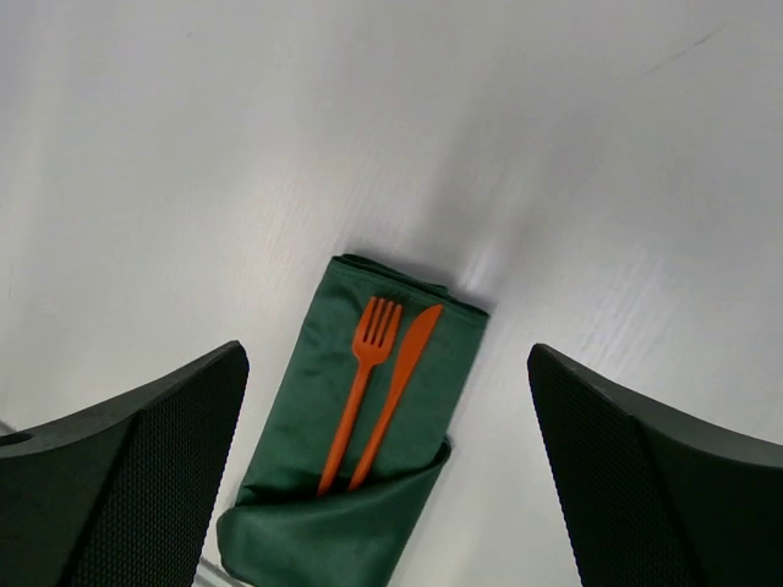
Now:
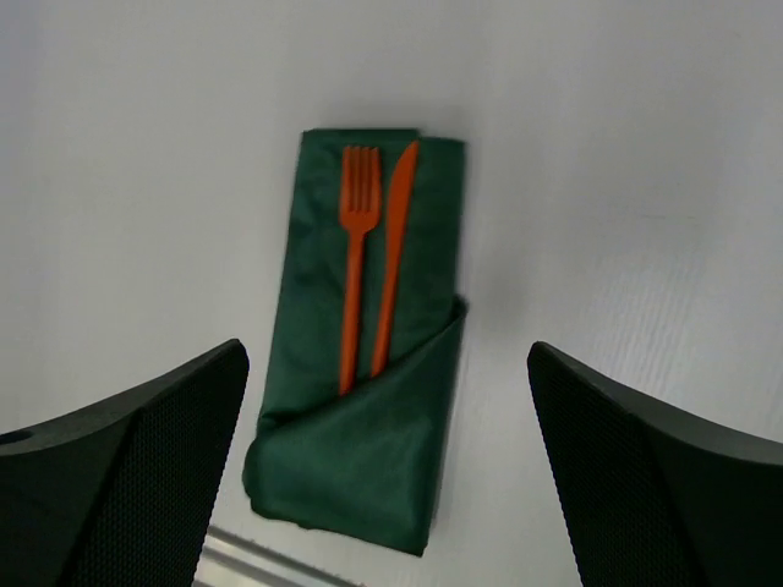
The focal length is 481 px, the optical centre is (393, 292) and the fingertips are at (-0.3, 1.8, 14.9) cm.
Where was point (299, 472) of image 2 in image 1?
[269, 547]
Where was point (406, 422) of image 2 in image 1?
[374, 535]
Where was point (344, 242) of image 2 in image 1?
[352, 364]
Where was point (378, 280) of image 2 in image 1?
[377, 405]
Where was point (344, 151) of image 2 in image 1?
[370, 297]
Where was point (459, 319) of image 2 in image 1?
[441, 462]
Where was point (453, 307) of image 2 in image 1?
[440, 449]
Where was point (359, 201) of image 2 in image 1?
[374, 336]
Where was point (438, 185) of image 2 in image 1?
[453, 342]
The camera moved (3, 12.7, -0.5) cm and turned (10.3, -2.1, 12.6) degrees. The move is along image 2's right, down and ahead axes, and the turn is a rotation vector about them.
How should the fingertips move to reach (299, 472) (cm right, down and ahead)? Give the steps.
In image 1: (269, 547)
Lens distortion: small
Without the rotation = (269, 547) rotated by (-10.3, 2.1, -12.6) degrees = (349, 691)
Disparity in y = 691 - 472 = 219 px
Pixels from centre = 691 - 292 = 399 px
Depth = (focal length * move down - pixels from centre * move ahead) / disparity = (481 * 12.7 - 399 * (-0.5)) / 219 = (6108.7 - (-199.5)) / 219 = 6308.2 / 219 = 28.8 cm
Right of the camera = (x - centre x) * depth / focal length = (299 - 393) * 28.8 / 481 = -5.6 cm
Down from the camera = (y - centre y) * depth / focal length = (472 - 292) * 28.8 / 481 = 10.8 cm
From the fingertips = (right, down, depth) - fingertips = (-5.6, 10.8, 28.8) - (-0.3, 1.8, 14.9) = (-5.3, 9.0, 13.9) cm
Would closing now pinch that exact spot? no
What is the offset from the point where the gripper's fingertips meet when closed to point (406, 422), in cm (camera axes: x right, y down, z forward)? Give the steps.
In image 1: (374, 535)
Lens distortion: small
Without the rotation = (374, 535) rotated by (-10.3, 2.1, -12.6) degrees = (460, 652)
Disparity in y = 652 - 422 = 230 px
Pixels from centre = 652 - 292 = 360 px
Depth = (focal length * move down - pixels from centre * move ahead) / disparity = (481 * 12.7 - 360 * (-0.5)) / 230 = (6108.7 - (-180)) / 230 = 6288.7 / 230 = 27.3 cm
Right of the camera = (x - centre x) * depth / focal length = (406 - 393) * 27.3 / 481 = 0.7 cm
Down from the camera = (y - centre y) * depth / focal length = (422 - 292) * 27.3 / 481 = 7.4 cm
From the fingertips = (right, down, depth) - fingertips = (0.7, 7.4, 27.3) - (-0.3, 1.8, 14.9) = (1.0, 5.6, 12.4) cm
Would closing now pinch that exact spot? no
